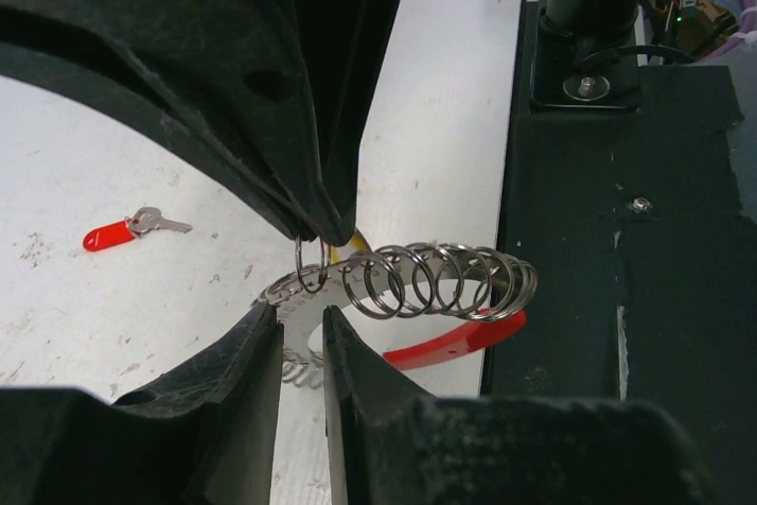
Looking down the gripper's axis, how far ahead of the tips is the black base plate at (631, 318), in centimetres?
Answer:
5.2 centimeters
Test item: indicate whether the black base plate at (631, 318) is located left or right of the gripper.
Answer:
right
Robot, how far forward along the approach axis is the red-headed key at (122, 231) from your fingertips, in centimetres?
Answer:
16.1 centimeters
How far across, left or right, is the red-headed key at (122, 231) from the jaws, in centimetres?
Answer:
14.7 centimeters left
